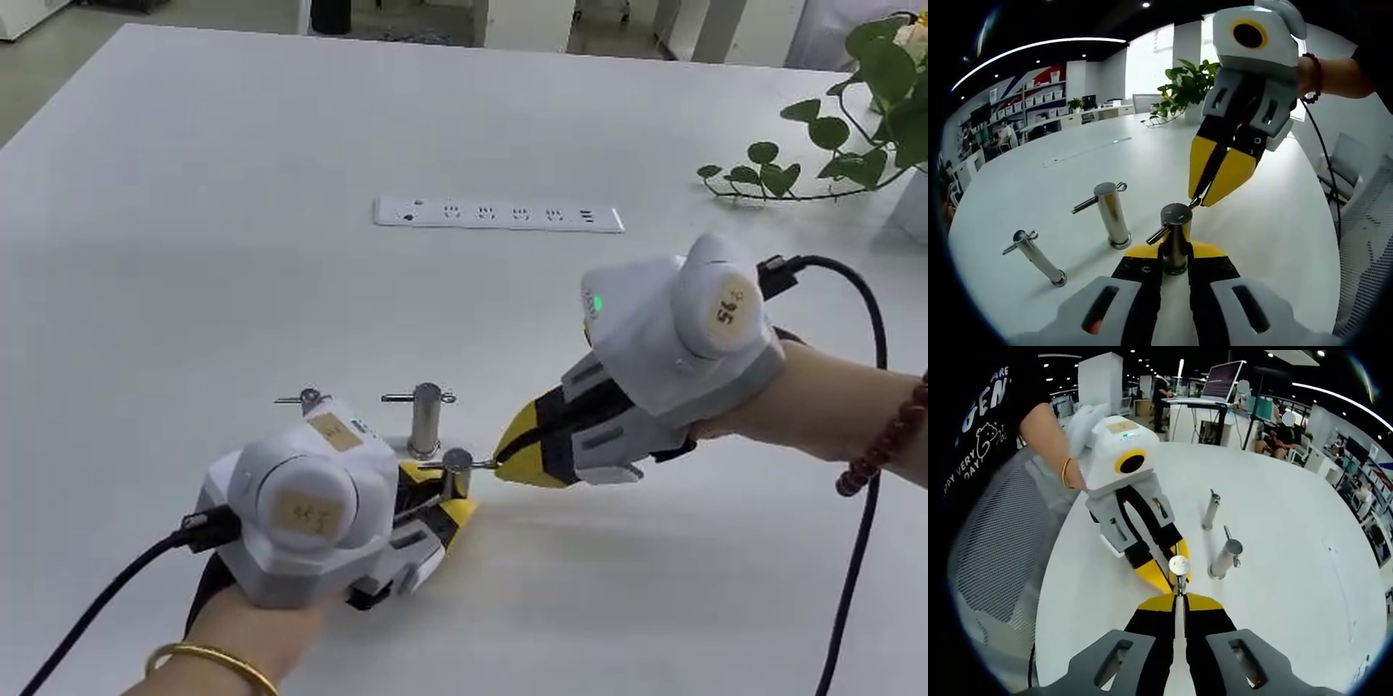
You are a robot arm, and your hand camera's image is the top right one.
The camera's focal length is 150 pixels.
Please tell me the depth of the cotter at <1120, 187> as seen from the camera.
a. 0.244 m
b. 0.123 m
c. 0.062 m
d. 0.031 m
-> b
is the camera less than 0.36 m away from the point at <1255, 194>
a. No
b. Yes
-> b
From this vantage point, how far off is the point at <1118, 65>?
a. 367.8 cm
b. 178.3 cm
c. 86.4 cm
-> a
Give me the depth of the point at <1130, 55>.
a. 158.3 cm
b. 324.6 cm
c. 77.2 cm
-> b
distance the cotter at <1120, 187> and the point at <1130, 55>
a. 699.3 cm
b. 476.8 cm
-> b
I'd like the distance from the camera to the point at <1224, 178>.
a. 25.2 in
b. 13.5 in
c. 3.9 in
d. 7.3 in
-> c
